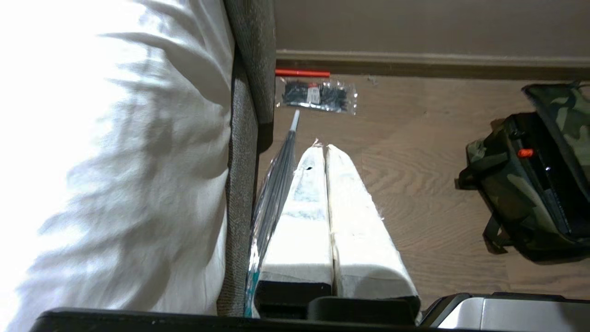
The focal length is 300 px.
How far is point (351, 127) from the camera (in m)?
0.818
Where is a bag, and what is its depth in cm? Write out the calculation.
Position in the image: (527, 168)
Edge pixels: (523, 88), (523, 254)
Apparent size = 254 - 88 = 166 px
Real size ≈ 37.9 cm
Depth = focal length · real size / apparent size = 300 · 37.9 / 166 = 68.5 cm
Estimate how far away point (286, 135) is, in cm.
79.4
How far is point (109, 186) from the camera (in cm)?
17.4
